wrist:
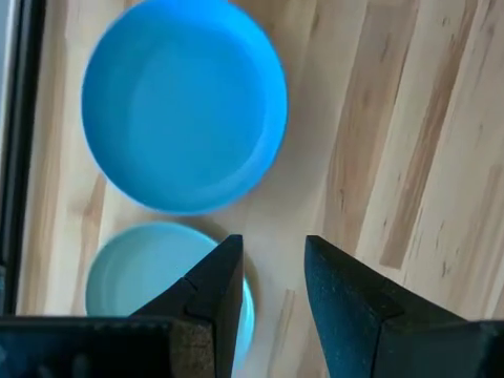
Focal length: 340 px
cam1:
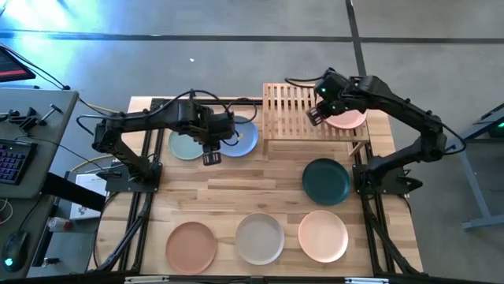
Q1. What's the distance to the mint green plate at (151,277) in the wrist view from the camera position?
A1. 14.4 inches

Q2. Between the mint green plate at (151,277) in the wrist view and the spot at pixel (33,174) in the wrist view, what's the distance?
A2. 7.0 inches

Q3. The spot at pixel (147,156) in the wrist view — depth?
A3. 13.6 inches

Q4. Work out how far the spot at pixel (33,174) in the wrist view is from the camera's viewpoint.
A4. 14.8 inches

